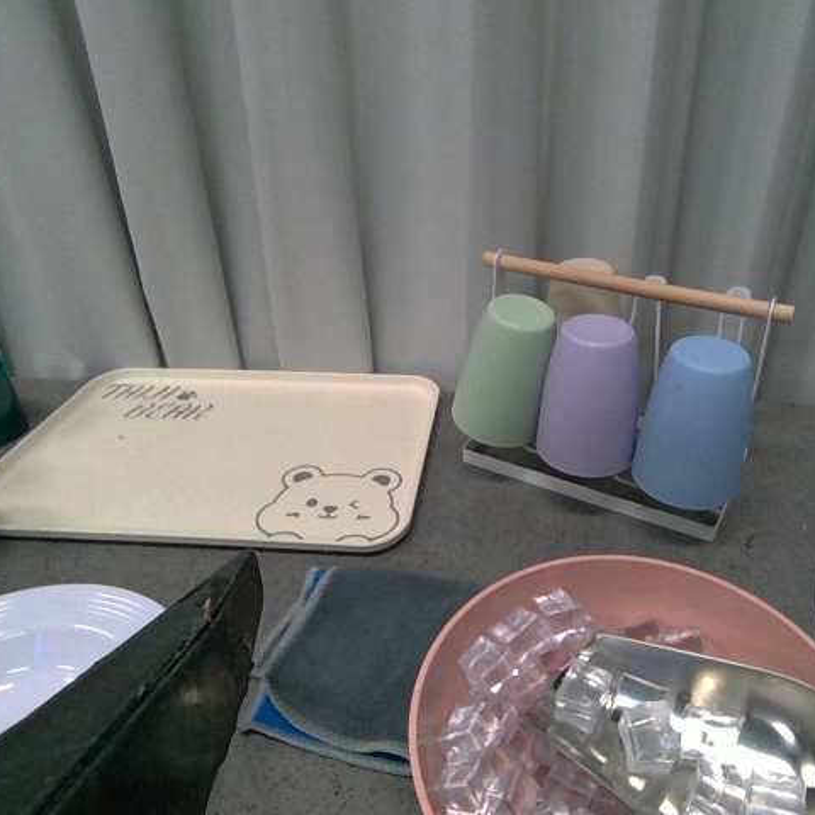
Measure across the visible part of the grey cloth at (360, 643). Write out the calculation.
Physical size ~ 12.6 cm
Endpoints: (323, 753), (386, 570)
Apparent size = sqrt((386 - 323)**2 + (753 - 570)**2) = 194 px
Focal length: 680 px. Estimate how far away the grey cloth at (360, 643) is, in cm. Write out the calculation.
Depth = focal length * physical size / apparent size = 680 * 12.6 / 194 = 44.2 cm
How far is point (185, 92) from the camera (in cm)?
61.2
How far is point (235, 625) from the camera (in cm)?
8.9
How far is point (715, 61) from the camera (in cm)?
59.6
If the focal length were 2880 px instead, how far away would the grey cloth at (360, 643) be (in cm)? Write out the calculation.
Depth = focal length * physical size / apparent size = 2880 * 12.6 / 194 = 187.1 cm
